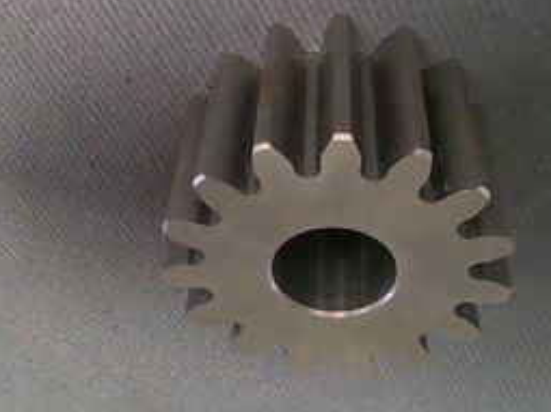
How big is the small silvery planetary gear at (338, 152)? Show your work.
Physical span ≈ 4.4 cm
Opposite edges: (338, 18), (338, 356)
Span in pixels = 356 - 18 = 338 px
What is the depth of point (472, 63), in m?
0.108
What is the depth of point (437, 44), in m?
0.107
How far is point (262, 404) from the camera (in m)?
0.157
